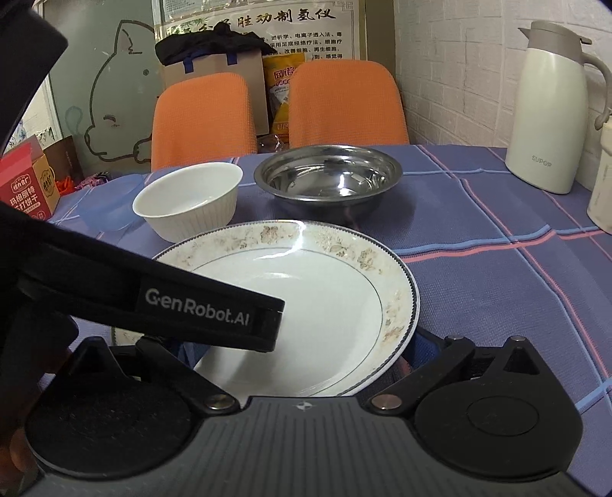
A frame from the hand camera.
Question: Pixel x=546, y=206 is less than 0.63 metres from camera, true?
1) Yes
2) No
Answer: 1)

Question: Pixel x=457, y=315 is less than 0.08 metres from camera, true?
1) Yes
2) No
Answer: 2)

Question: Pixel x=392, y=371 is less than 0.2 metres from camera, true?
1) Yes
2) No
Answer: 1)

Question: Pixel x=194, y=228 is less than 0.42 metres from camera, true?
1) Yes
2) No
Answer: 1)

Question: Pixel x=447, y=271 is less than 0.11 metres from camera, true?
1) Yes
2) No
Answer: 2)

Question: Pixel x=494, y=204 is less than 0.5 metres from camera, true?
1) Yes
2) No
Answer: 1)

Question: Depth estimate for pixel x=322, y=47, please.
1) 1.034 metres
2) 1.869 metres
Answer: 1)

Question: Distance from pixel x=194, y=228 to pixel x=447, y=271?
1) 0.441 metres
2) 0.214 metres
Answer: 2)

